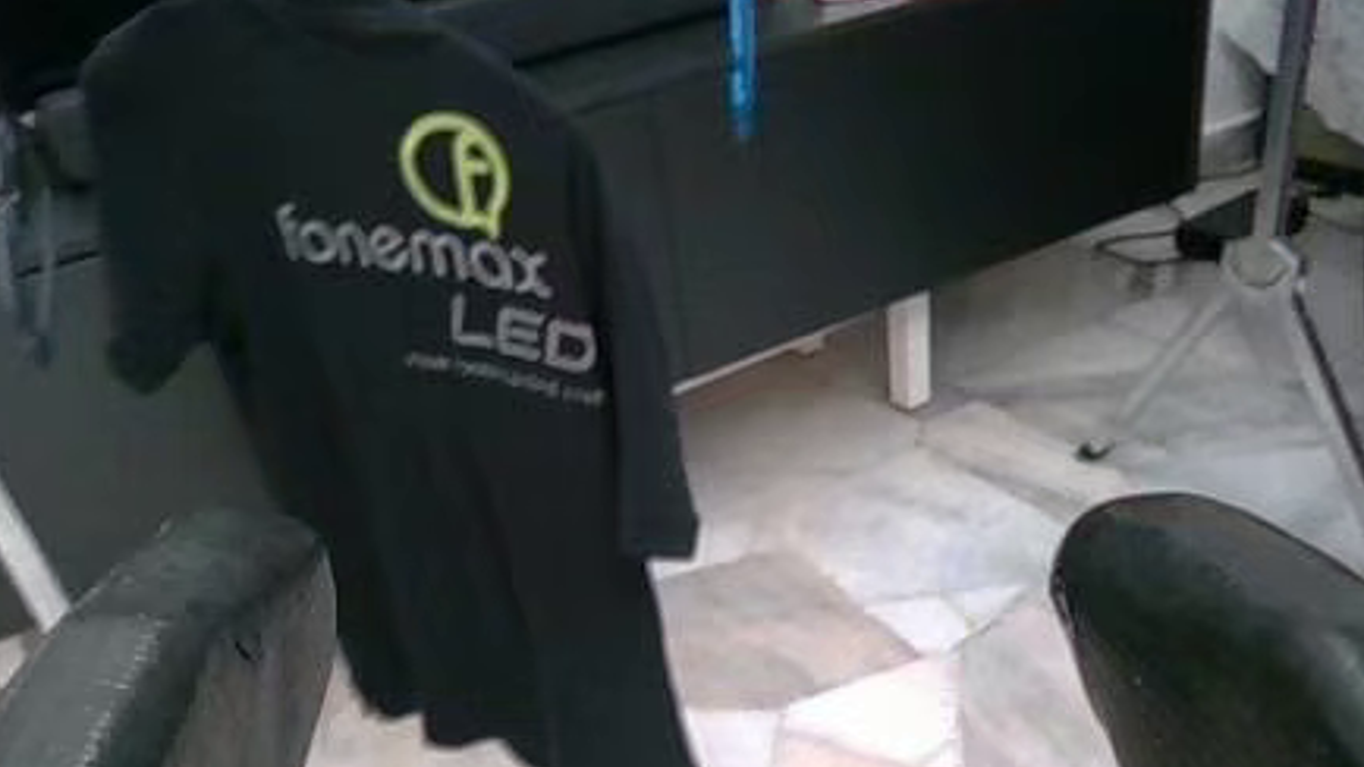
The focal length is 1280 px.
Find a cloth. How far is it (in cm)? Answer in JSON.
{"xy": [344, 196], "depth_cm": 71.4}
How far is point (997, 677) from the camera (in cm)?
121.0
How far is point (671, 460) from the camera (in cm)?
72.1
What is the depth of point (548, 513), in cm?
77.3
